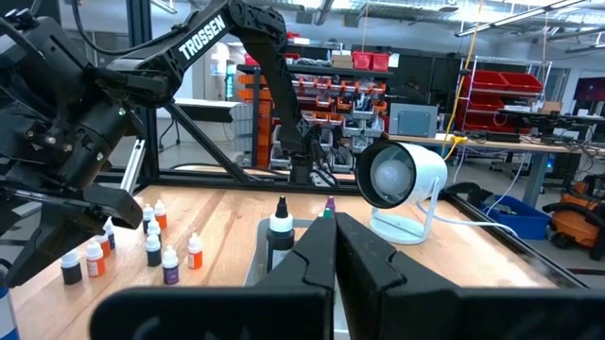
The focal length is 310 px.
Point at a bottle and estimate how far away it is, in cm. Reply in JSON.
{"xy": [280, 231], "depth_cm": 35.9}
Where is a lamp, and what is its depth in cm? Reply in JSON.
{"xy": [402, 170], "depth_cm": 50.0}
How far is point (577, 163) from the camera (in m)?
3.206
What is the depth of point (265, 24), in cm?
51.7
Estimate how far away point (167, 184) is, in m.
0.727
